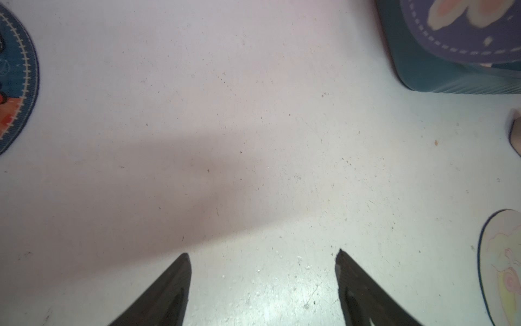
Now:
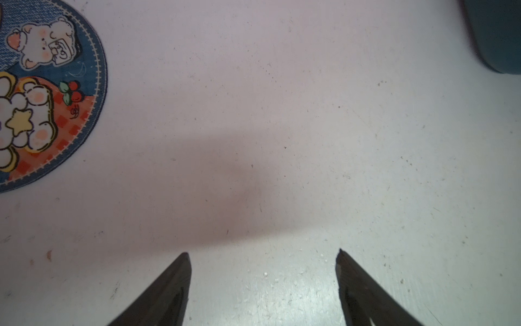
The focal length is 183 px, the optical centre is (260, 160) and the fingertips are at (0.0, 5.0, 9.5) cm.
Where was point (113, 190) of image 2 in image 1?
[45, 203]
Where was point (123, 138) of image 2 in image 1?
[59, 145]
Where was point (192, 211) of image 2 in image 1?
[143, 220]
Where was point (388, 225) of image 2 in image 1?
[334, 219]
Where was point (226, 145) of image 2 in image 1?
[181, 151]
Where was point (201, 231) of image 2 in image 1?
[154, 240]
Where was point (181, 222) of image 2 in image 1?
[131, 234]
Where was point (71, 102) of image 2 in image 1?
out of view
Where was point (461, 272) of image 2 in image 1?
[391, 253]
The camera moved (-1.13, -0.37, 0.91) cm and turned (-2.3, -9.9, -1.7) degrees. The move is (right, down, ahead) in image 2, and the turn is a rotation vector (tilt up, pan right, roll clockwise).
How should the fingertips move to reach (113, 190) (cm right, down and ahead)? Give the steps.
In image 1: (45, 203)
Lens distortion: small
Without the rotation = (45, 203) rotated by (2.3, 9.9, 1.7) degrees = (108, 184)
Shift in y = 184 - 190 = -6 px, too small to triangulate
Depth by eye ≈ 15.7 cm
Right of the camera ≈ -12.7 cm
Down from the camera ≈ 2.4 cm
From the fingertips = (right, down, depth) - fingertips = (-12.7, 2.4, 15.7) - (0.0, 5.0, 9.5) = (-12.7, -2.6, 6.2) cm
Between the fingers? no
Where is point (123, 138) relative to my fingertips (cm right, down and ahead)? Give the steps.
In image 1: (59, 145)
Lens distortion: small
Without the rotation = (59, 145) rotated by (2.3, 9.9, 1.7) degrees = (118, 136)
Shift in x = 118 - 123 = -5 px, too small to triangulate
Depth by eye ≈ 16.5 cm
Right of the camera ≈ -12.4 cm
Down from the camera ≈ -1.8 cm
From the fingertips = (right, down, depth) - fingertips = (-12.4, -1.8, 16.5) - (0.0, 5.0, 9.5) = (-12.4, -6.8, 7.0) cm
Between the fingers? no
